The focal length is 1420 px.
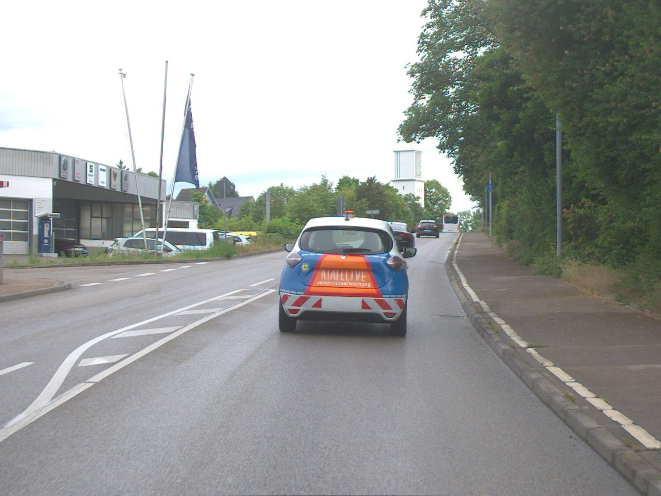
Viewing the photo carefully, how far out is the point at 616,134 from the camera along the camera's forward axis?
23.2m

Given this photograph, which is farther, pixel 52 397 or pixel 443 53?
pixel 443 53

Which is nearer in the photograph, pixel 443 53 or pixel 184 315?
pixel 184 315

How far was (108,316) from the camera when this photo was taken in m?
20.8

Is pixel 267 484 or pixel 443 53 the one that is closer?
pixel 267 484

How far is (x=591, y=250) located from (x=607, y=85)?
11353 mm

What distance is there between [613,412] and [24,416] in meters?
4.48

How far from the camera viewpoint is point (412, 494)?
809 centimetres

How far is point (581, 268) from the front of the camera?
31.9m

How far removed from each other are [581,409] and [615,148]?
41.6 ft

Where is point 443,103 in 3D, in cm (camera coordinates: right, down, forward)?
(381, -484, 4783)

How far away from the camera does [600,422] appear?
34.2 feet

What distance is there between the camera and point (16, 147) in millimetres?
73850

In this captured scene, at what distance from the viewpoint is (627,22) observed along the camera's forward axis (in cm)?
2130

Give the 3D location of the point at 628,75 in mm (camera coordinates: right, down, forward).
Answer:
(4456, -2558, 21158)

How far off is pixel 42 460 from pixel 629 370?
6657mm

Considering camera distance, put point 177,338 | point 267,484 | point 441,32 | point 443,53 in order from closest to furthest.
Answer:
point 267,484 < point 177,338 < point 443,53 < point 441,32

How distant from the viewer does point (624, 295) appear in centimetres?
2411

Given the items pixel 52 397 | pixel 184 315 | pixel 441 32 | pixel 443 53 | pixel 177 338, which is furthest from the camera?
pixel 441 32

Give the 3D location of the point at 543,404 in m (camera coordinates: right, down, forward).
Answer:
(1.84, 1.34, 12.18)

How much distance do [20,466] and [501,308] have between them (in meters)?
15.1

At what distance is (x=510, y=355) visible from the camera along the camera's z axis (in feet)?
52.9

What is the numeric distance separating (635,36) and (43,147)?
57.3 meters
